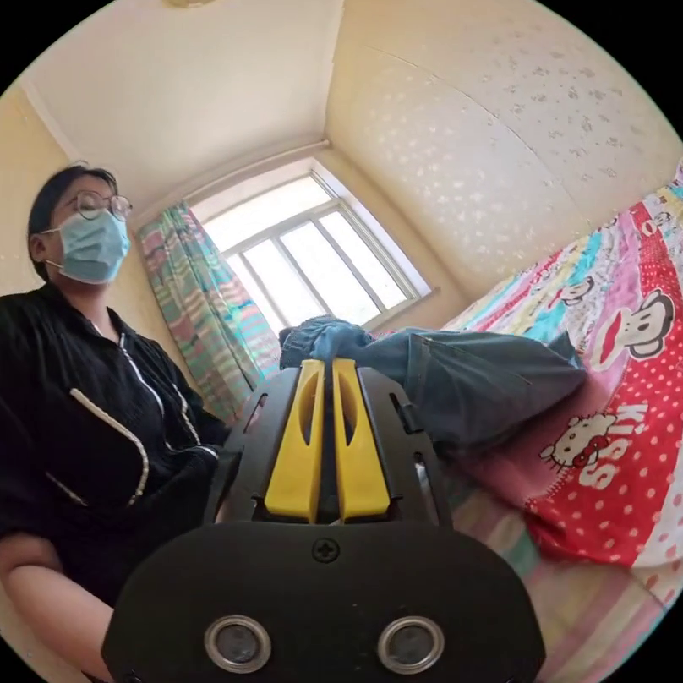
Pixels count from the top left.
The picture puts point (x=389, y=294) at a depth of 2.47m.
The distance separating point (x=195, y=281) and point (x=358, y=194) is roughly 1.96m.
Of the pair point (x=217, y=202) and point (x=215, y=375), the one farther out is point (x=217, y=202).
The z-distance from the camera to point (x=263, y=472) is 0.06m.
